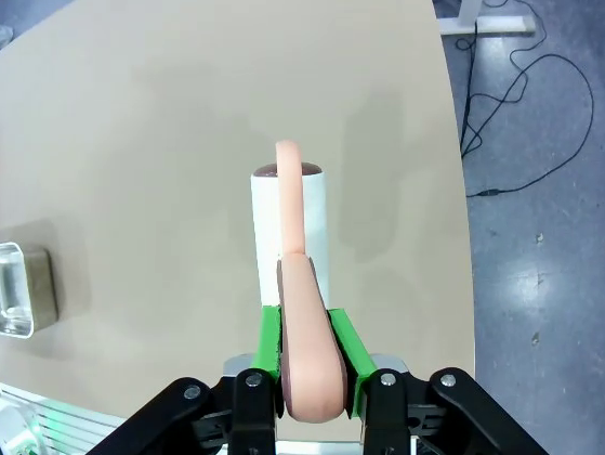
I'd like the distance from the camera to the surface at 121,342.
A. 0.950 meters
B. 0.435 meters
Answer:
B
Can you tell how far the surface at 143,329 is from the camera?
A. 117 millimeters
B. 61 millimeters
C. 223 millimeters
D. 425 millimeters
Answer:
D
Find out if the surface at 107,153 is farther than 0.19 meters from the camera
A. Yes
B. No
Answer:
A
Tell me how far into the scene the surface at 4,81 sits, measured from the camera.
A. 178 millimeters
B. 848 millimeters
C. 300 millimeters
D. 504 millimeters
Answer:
D
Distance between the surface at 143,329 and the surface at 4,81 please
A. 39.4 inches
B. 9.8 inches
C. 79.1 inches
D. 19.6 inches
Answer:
D
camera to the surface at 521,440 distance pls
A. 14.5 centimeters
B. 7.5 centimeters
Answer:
B
